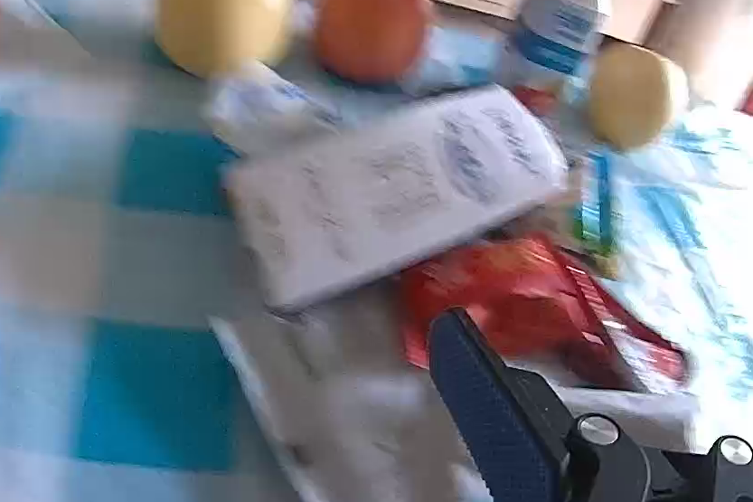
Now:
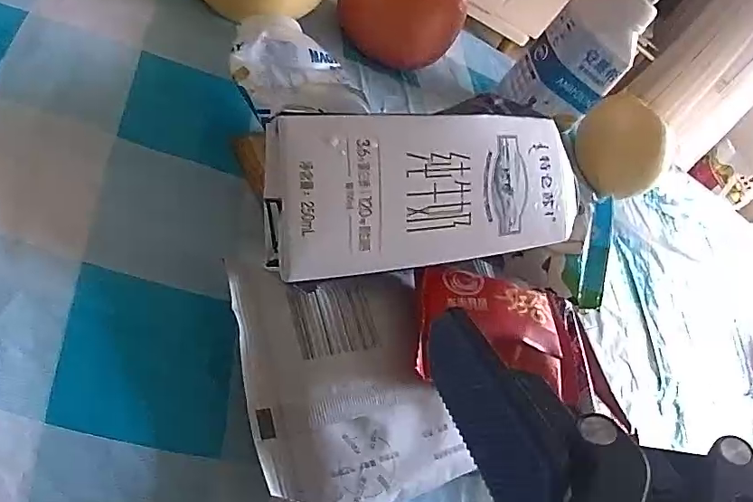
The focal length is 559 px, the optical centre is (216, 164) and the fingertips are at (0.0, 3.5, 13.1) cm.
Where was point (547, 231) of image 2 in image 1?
[530, 189]
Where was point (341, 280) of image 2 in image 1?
[325, 293]
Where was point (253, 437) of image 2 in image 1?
[280, 461]
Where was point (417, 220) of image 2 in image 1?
[386, 217]
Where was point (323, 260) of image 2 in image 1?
[302, 278]
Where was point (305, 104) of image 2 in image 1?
[279, 140]
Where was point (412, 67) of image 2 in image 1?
[391, 78]
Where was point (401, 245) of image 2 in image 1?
[377, 244]
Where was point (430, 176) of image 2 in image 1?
[388, 174]
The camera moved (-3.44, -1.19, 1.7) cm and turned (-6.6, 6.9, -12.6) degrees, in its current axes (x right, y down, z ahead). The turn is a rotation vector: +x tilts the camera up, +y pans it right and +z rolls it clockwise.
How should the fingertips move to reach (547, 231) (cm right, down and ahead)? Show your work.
Match in image 1: (530, 189)
Lens distortion: too large to triangulate
Depth by eye ≈ 19.6 cm
Right of the camera ≈ 13.4 cm
Down from the camera ≈ 2.7 cm
From the fingertips = (right, down, depth) − fingertips = (13.4, 2.7, 19.6) − (0.0, 3.5, 13.1) = (13.4, -0.8, 6.5) cm
Would closing now pinch that exact spot? no
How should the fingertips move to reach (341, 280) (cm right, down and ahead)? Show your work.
Match in image 1: (325, 293)
Lens distortion: small
Without the rotation = (325, 293) rotated by (6.6, -6.9, 12.6) degrees = (233, 238)
Disparity in x = 233 − 341 = -108 px
Pixels from centre = 233 − 216 = 17 px
Depth = (focal length × move right − pixels from centre × move ahead) ÷ disparity = (559 × (-3.44) − 17 × 1.7) ÷ (-108) = (-1922.96 − 28.9) ÷ (-108) = -1951.86 ÷ (-108) = 18.1 cm
Right of the camera ≈ 4.2 cm
Down from the camera ≈ 3.9 cm
From the fingertips = (right, down, depth) − fingertips = (4.2, 3.9, 18.1) − (0.0, 3.5, 13.1) = (4.2, 0.4, 5.0) cm
Would closing now pinch that exact spot? no
